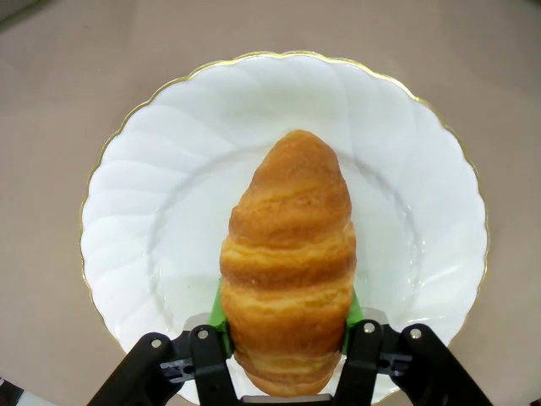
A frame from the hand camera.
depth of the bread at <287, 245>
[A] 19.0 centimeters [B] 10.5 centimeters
[B]
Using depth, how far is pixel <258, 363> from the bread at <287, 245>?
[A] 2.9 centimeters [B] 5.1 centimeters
[B]
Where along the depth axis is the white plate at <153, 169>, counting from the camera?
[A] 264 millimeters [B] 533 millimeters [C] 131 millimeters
[C]
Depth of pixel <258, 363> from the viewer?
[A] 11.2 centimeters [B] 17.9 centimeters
[A]
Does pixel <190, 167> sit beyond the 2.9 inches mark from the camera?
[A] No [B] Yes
[B]
